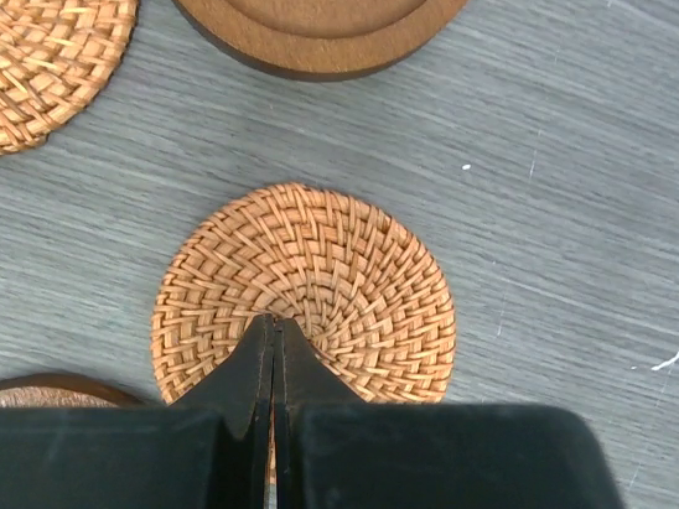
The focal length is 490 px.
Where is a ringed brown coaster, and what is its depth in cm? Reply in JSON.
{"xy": [314, 256], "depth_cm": 15.2}
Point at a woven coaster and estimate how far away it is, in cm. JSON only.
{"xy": [5, 50], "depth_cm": 14.1}
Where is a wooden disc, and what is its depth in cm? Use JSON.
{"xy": [300, 21], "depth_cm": 14.4}
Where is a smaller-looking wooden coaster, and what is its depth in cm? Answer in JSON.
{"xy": [46, 390], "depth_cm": 14.7}
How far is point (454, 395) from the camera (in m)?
0.167
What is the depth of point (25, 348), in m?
0.155
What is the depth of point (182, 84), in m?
0.151
